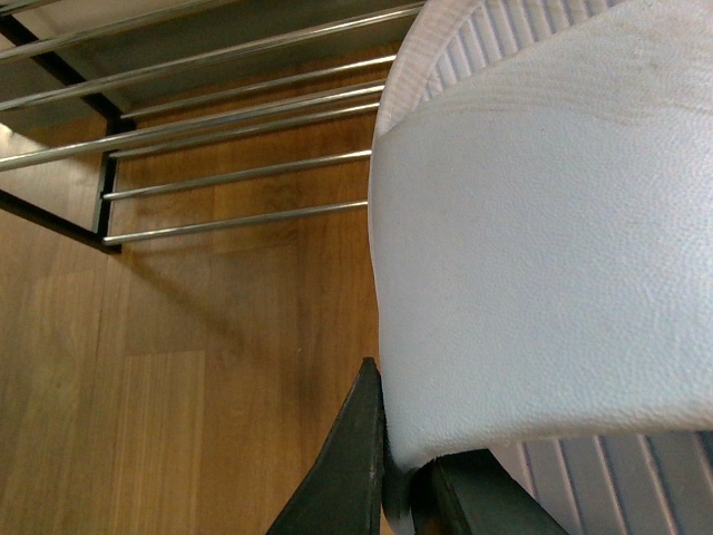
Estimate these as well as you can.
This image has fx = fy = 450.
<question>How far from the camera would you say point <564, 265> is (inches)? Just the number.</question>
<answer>2.4</answer>
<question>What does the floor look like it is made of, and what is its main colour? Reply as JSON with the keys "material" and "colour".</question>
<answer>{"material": "wood", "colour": "brown"}</answer>
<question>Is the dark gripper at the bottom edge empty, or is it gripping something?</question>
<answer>gripping something</answer>
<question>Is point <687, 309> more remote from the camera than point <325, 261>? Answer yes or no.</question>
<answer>no</answer>
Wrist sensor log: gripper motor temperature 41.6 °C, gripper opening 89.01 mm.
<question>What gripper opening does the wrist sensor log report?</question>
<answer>The reported gripper opening is 89.01 mm.</answer>
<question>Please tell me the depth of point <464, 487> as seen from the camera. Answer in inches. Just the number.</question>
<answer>2.3</answer>
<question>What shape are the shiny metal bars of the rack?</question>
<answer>long, thin and straight</answer>
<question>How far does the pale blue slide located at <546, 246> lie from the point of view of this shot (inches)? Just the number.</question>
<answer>2.4</answer>
